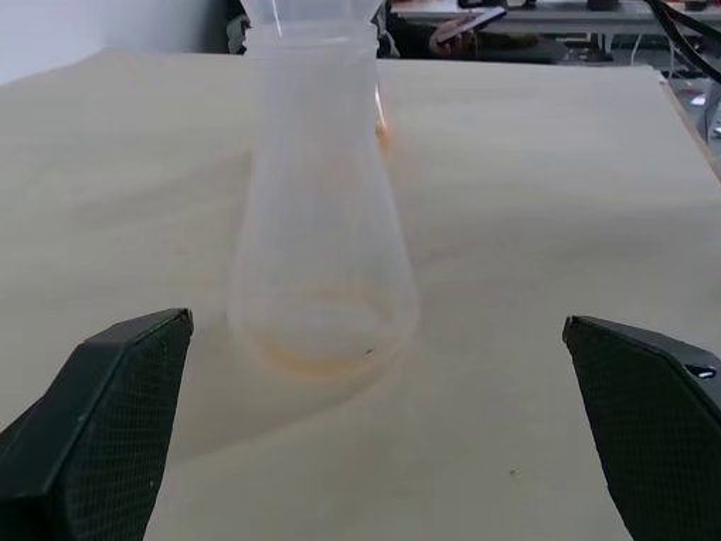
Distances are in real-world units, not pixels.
| dist point [677, 393] to point [704, 160] | 44.7 cm |
| closest to lens, point [638, 487] or point [694, 174] | point [638, 487] |
| point [77, 393] camera range | 6.4 cm |
